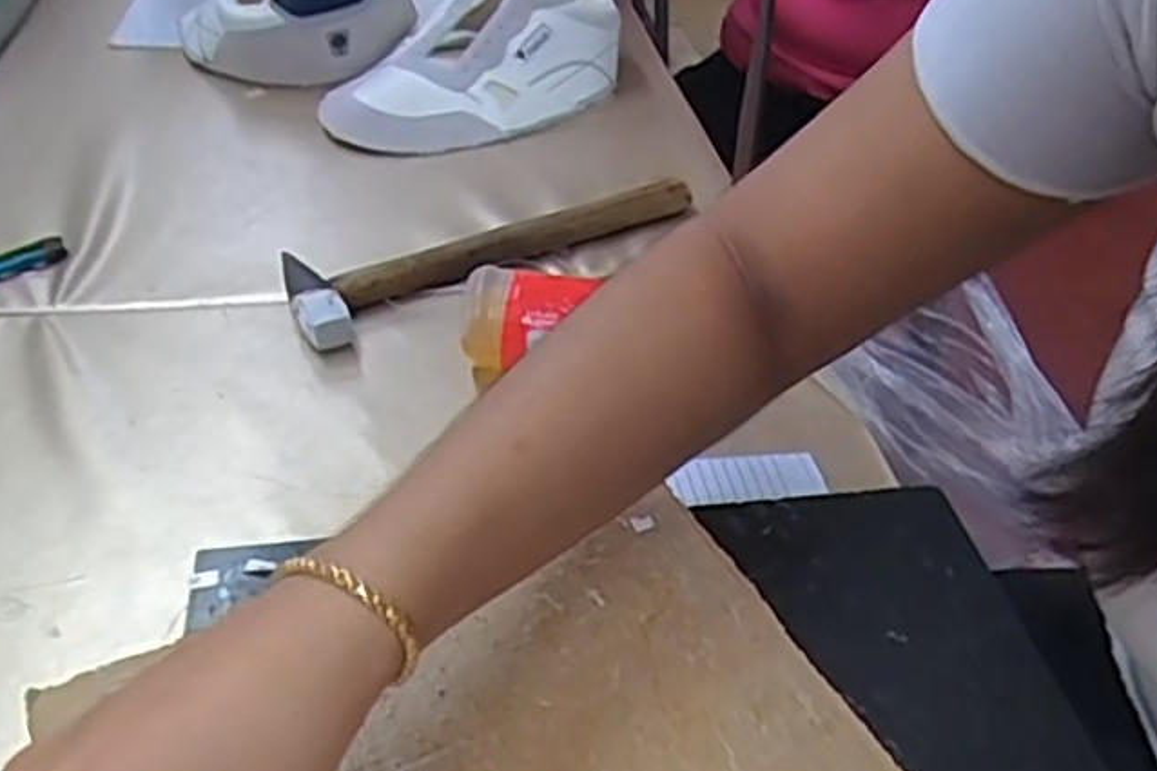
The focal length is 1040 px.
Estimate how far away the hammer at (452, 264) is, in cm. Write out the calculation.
Opposite edges: (284, 285), (690, 207)
Actual size across the line of sight ≈ 24.2 cm
Size in pixels = √((690 - 284)² + (285 - 207)²) = 413 px
Distance from the camera = focal length · actual size / size in pixels = 1040 · 24.2 / 413 = 60.9 cm
